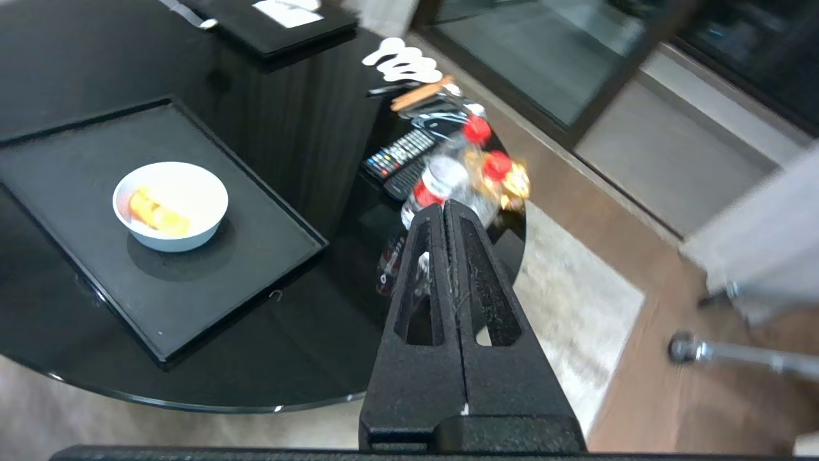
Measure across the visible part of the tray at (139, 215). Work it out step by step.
Physical span ≈ 26.0 cm
Edges: (78, 269), (221, 143)
Span in the image = sqrt((221 - 78)^2 + (269 - 143)^2) = 191 px
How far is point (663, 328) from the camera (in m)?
1.421
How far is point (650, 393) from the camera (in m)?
1.217
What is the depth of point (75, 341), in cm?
40.9
